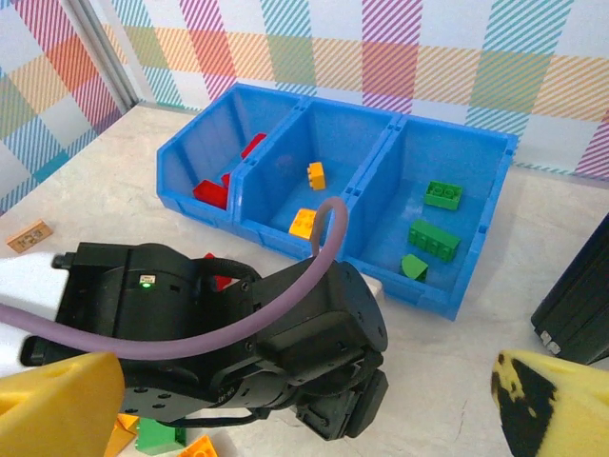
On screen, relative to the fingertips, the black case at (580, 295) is higher.
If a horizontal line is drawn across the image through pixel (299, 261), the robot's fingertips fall below it.
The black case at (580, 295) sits 338 mm from the gripper's fingertips.
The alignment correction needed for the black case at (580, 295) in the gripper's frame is 244 mm to the right and 123 mm down.
